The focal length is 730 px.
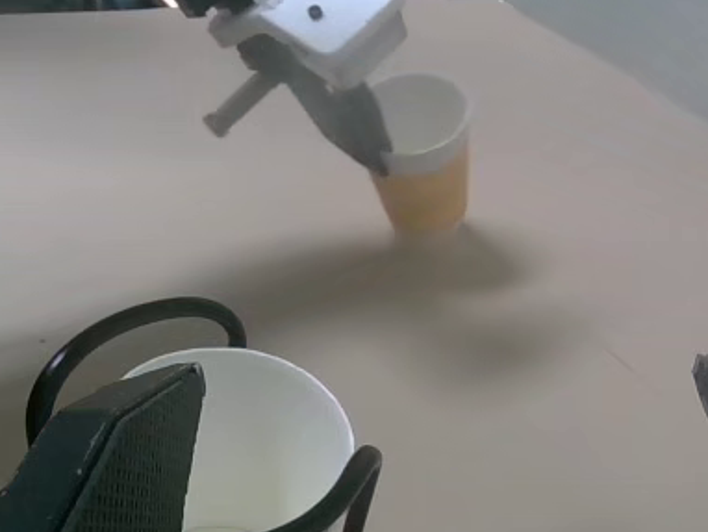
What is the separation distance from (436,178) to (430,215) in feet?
0.109

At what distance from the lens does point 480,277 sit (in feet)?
1.530

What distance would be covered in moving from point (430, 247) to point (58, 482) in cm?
42.4

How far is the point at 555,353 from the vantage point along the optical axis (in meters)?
0.418

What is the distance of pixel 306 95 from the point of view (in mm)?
365

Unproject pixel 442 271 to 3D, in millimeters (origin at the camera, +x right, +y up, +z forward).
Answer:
(56, -4, 464)

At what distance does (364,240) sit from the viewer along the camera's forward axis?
476 millimetres

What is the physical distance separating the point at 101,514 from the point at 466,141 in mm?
373

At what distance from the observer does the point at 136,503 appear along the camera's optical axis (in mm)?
76

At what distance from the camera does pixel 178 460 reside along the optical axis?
0.092m

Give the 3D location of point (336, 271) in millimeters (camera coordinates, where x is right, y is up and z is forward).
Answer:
(-10, -4, 447)

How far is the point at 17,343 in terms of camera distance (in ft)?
1.208

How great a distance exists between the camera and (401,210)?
17.23 inches

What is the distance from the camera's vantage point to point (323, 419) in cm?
20.7

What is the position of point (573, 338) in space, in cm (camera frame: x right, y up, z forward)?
(13.2, -4.4, 43.2)
